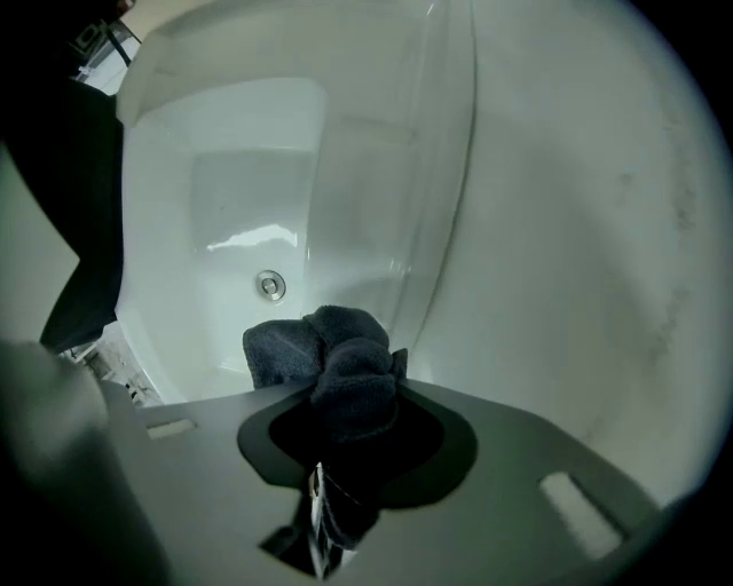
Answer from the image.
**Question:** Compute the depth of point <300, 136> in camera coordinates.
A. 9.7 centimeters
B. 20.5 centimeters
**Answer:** B.

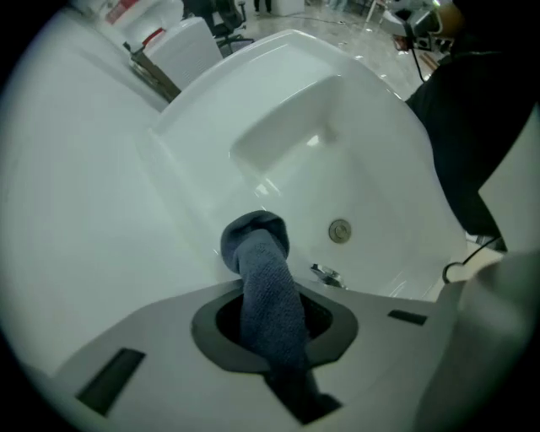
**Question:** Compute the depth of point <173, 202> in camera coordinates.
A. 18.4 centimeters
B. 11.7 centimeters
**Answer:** A.

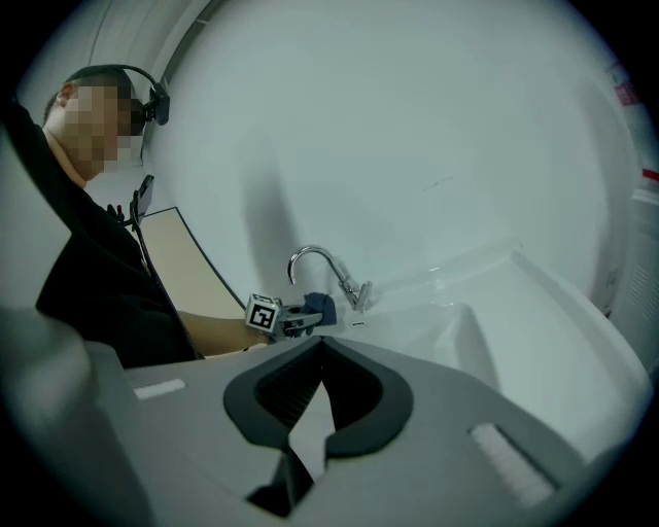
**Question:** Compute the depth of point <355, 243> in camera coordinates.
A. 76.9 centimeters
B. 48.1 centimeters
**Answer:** B.

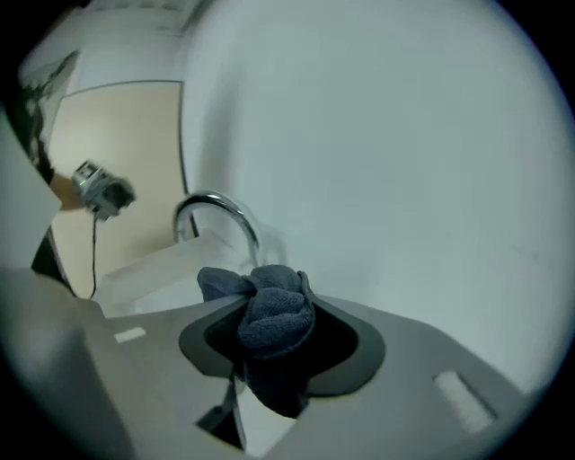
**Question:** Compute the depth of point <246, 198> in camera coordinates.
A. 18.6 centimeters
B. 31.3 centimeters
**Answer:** B.

